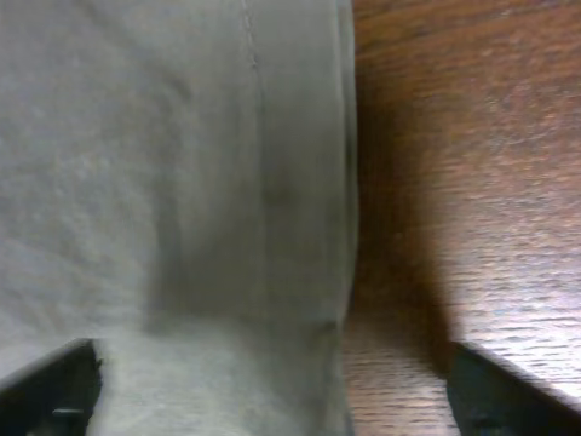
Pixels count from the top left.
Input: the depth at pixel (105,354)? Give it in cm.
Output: 11.8 cm
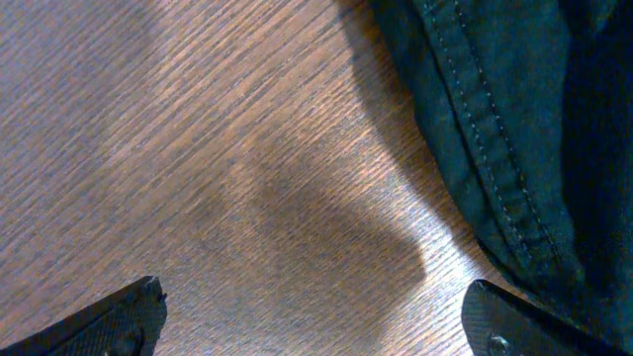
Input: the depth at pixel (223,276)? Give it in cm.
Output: 12.1 cm
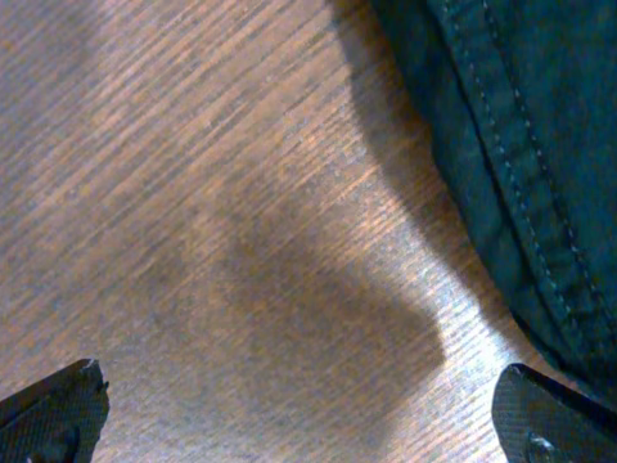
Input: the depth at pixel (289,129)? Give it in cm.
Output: 11.6 cm
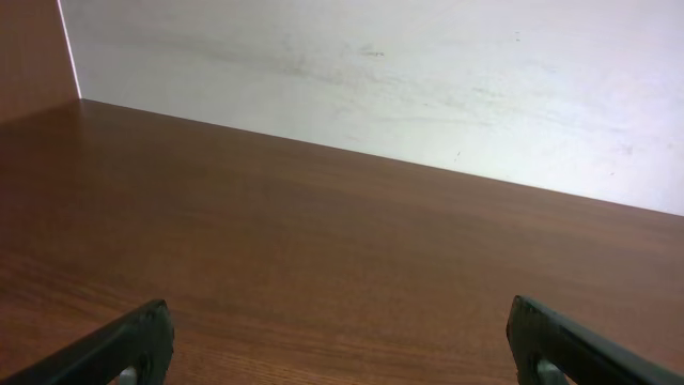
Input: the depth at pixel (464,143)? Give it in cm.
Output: 60.7 cm
